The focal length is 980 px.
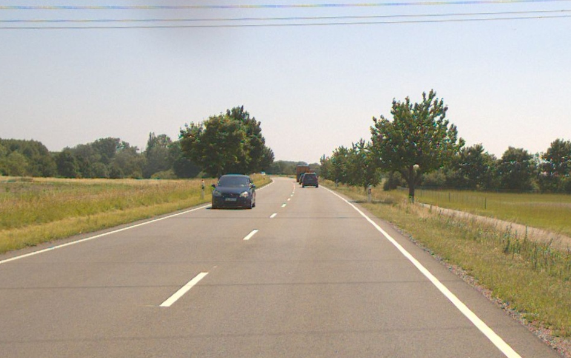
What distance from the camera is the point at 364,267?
16467 millimetres

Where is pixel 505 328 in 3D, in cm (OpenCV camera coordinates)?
(224, 145, 981)

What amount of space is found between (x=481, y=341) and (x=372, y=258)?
9.17 metres

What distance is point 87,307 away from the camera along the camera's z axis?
451 inches

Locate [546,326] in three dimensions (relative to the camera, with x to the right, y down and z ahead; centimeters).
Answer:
(277, 149, 1020)

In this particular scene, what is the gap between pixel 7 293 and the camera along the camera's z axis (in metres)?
12.7

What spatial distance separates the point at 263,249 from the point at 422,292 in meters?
7.41

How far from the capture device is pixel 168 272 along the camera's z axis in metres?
15.7

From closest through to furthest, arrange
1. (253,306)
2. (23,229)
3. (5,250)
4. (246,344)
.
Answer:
(246,344), (253,306), (5,250), (23,229)

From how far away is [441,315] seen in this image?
1073 cm

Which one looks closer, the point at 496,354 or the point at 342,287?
the point at 496,354

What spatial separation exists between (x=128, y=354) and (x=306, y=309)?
10.6ft

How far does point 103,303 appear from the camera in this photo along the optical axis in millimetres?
11811

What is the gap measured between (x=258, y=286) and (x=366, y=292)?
5.17ft

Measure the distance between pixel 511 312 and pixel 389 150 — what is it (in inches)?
1825

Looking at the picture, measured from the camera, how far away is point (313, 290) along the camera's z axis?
13.2 m

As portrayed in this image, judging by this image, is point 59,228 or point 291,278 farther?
point 59,228

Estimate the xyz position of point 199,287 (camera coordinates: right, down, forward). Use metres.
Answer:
(-1.18, 1.42, 13.61)

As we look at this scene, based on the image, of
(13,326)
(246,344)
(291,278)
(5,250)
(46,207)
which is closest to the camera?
(246,344)

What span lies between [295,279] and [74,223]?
1506 cm

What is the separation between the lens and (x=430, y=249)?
66.9ft

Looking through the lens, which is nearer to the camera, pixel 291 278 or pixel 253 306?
pixel 253 306

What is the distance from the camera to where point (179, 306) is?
38.3 feet
